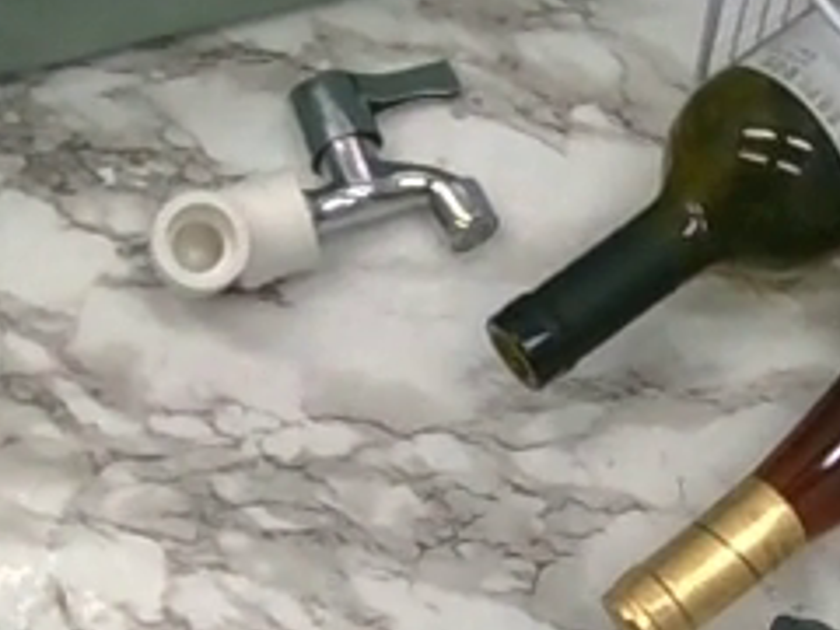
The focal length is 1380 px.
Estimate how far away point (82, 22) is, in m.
0.519
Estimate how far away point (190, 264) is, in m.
0.475
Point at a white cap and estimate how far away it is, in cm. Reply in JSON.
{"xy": [215, 239], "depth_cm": 47.8}
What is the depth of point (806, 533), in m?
0.433
